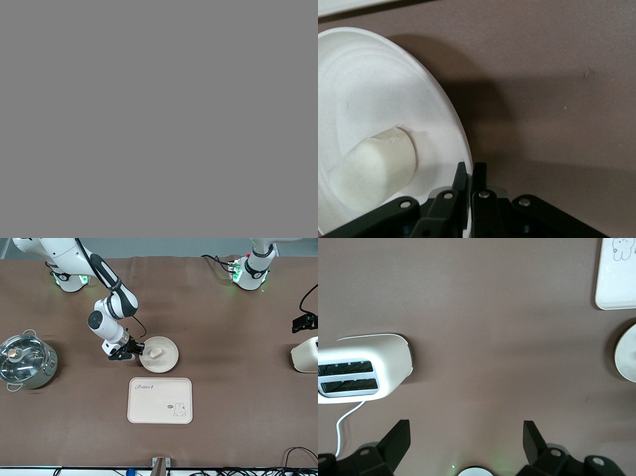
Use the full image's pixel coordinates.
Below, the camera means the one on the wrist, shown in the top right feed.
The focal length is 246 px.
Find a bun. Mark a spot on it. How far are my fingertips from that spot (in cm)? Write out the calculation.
Where the fingertips would meet: pixel (472, 176), depth ≈ 16.4 cm
Bun: pixel (373, 168), depth ≈ 15.7 cm
Ahead = object depth − fingertip depth = 15.7 − 16.4 = -0.7 cm
Right of the fingertips ≈ -6.4 cm
Down from the fingertips ≈ -0.7 cm
Distance = √(ahead² + right² + down²) = √((-0.7)² + (-6.4)² + (-0.7)²) = 6.5 cm
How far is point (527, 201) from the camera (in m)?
0.109
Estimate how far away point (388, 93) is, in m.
0.183
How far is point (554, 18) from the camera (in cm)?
14.8
